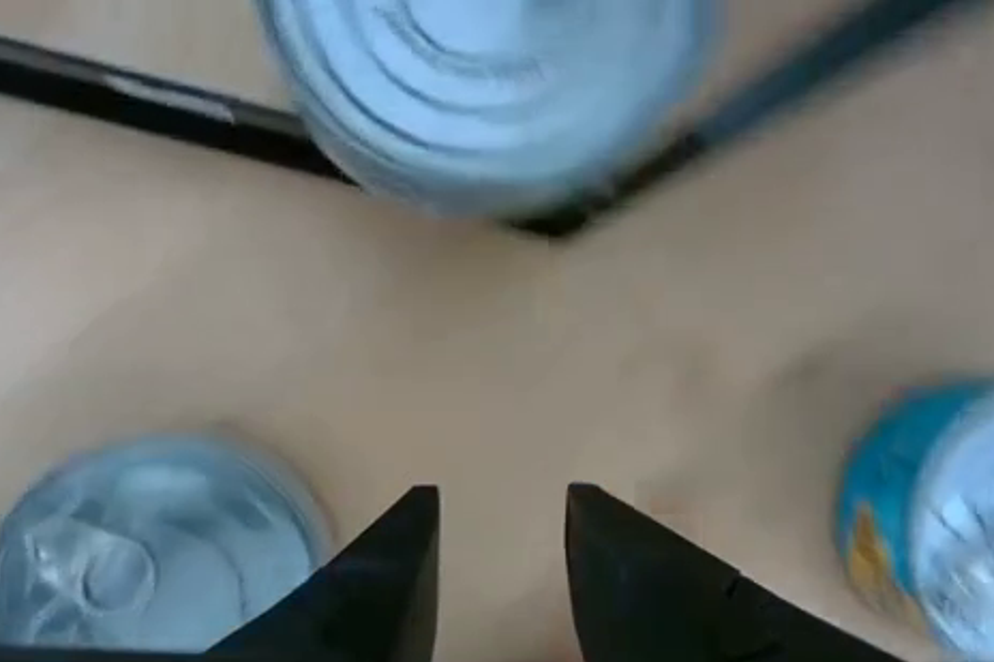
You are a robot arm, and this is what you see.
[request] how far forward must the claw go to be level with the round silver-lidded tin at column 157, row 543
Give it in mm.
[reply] Roughly 57 mm.
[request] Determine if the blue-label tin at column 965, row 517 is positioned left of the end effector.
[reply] no
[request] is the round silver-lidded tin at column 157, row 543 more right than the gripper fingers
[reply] no
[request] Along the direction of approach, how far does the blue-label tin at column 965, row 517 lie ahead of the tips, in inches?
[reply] About 2.7 in, forward only.
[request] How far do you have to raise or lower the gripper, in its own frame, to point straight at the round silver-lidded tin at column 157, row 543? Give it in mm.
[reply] The gripper should go 42 mm down.
